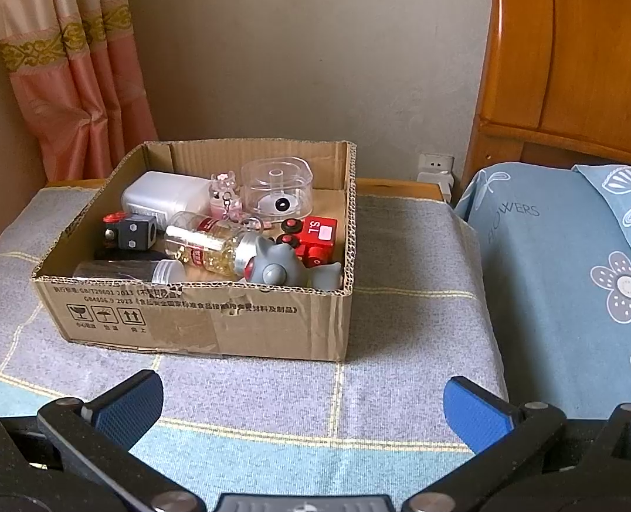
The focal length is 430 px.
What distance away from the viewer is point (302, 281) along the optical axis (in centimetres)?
32.8

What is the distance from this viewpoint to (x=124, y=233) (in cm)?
38.2

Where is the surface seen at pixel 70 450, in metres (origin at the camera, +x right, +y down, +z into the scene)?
(-0.045, 0.035, 0.065)

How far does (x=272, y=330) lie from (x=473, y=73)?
0.844m

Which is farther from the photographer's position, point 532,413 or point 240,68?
point 240,68

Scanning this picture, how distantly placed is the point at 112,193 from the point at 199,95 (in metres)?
0.648

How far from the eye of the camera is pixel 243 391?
1.048 feet

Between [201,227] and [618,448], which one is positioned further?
[201,227]

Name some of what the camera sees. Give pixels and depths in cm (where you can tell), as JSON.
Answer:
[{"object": "grey toy", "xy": [276, 266], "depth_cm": 32.0}, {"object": "cardboard box", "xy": [203, 322], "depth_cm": 31.1}, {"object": "cloth-covered desk", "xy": [414, 284], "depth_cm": 41.1}, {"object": "red block", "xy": [320, 237], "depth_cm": 38.4}, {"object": "clear bottle", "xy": [209, 246]}]

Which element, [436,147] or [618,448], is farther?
[436,147]

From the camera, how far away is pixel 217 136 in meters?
1.052

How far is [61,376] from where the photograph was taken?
0.319 meters

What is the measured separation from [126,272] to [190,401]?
0.115 m

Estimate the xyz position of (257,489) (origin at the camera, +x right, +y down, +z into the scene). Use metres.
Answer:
(-0.038, 0.154, 0.259)

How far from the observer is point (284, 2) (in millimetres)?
830

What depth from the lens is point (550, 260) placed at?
0.597 meters

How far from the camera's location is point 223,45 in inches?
35.42

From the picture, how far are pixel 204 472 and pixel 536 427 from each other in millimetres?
251
